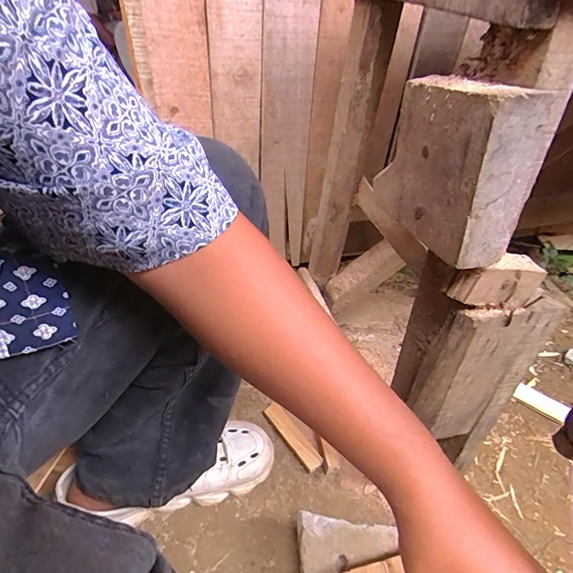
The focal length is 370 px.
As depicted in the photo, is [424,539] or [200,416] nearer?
[424,539]

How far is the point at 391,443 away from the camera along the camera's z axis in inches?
9.20

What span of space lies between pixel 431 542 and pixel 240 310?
7.13 inches

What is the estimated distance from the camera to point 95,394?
346 millimetres

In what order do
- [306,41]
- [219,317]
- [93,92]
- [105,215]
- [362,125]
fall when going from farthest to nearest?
[306,41], [362,125], [219,317], [105,215], [93,92]

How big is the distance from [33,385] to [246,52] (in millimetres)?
566

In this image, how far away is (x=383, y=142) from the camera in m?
0.785

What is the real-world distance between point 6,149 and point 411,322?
1.300 ft

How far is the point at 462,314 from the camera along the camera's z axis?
0.333m

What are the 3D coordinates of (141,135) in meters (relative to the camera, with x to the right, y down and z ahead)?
(-0.081, -0.085, 0.209)

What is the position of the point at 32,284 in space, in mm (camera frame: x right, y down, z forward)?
(-185, -2, 272)

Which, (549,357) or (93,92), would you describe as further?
(549,357)

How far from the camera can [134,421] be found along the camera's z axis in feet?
1.330

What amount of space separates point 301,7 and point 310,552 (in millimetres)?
755

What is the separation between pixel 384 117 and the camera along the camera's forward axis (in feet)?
2.500

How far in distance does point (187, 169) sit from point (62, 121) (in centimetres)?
6.5

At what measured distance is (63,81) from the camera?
18.1cm

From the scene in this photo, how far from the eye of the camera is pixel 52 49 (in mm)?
175

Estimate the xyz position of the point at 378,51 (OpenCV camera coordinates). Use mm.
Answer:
(112, -287, 451)

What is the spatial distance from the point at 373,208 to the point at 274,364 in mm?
392

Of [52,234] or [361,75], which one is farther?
[361,75]

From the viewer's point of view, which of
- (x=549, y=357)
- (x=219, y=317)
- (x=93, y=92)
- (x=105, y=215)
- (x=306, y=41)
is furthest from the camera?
(x=549, y=357)

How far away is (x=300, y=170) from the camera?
0.771 metres
